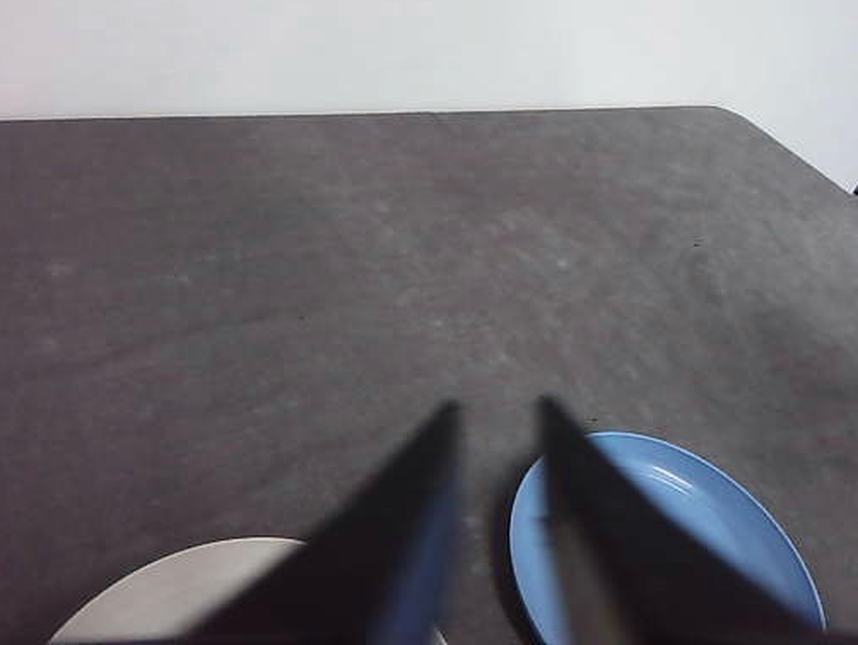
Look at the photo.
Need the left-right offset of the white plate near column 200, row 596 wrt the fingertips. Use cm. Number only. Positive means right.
-15.0
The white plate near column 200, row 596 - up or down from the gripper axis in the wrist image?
down
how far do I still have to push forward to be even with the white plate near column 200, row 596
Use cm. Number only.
19.5
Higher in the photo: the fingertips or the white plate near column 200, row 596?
the fingertips
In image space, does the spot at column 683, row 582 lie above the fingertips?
no
